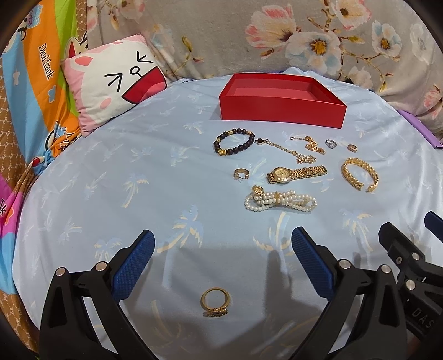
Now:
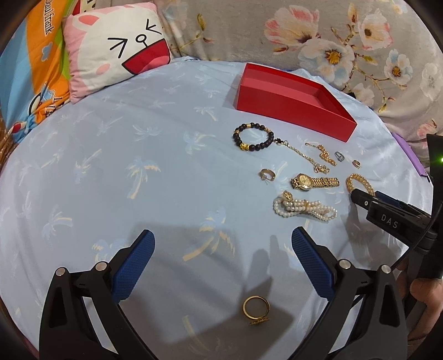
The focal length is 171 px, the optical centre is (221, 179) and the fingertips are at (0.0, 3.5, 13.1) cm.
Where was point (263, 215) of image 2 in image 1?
[234, 211]
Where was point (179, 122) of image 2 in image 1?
[169, 140]
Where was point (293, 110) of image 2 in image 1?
[279, 108]
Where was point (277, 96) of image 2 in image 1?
[261, 99]
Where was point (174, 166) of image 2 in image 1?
[160, 178]
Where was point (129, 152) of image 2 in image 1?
[127, 170]
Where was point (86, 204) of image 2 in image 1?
[93, 214]
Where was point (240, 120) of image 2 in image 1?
[224, 129]
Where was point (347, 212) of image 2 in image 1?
[336, 199]
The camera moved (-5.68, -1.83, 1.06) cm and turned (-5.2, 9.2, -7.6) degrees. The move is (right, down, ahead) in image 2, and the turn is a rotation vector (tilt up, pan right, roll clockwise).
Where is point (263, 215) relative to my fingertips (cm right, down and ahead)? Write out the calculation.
In image 1: (234, 211)
Lens distortion: small
Without the rotation = (234, 211) rotated by (5.2, -9.2, 7.6) degrees = (203, 195)
Disparity in x = 203 − 263 = -60 px
Pixels from centre = 203 − 221 = -18 px
Depth = (focal length × move right − pixels from centre × move ahead) / disparity = (171 × (-5.68) − (-18) × 1.06) / (-60) = (-971.28 − (-19.08)) / (-60) = -952.2 / (-60) = 15.9 cm
Right of the camera = (x − centre x) × depth / focal length = (263 − 221) × 15.9 / 171 = 3.9 cm
Down from the camera = (y − centre y) × depth / focal length = (215 − 179) × 15.9 / 171 = 3.3 cm
Offset = (right, down, depth) − fingertips = (3.9, 3.3, 15.9) − (0.0, 3.5, 13.1) = (3.9, -0.2, 2.8) cm
Would closing now pinch that exact spot? no
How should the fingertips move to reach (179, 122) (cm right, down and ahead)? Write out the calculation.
In image 1: (169, 140)
Lens distortion: small
Without the rotation = (169, 140) rotated by (5.2, -9.2, 7.6) degrees = (143, 111)
Disparity in x = 143 − 179 = -36 px
Pixels from centre = 143 − 221 = -78 px
Depth = (focal length × move right − pixels from centre × move ahead) / disparity = (171 × (-5.68) − (-78) × 1.06) / (-36) = (-971.28 − (-82.68)) / (-36) = -888.6 / (-36) = 24.7 cm
Right of the camera ≈ -6.5 cm
Down from the camera ≈ -8.8 cm
Offset = (right, down, depth) − fingertips = (-6.5, -8.8, 24.7) − (0.0, 3.5, 13.1) = (-6.5, -12.3, 11.6) cm
Would closing now pinch that exact spot? no
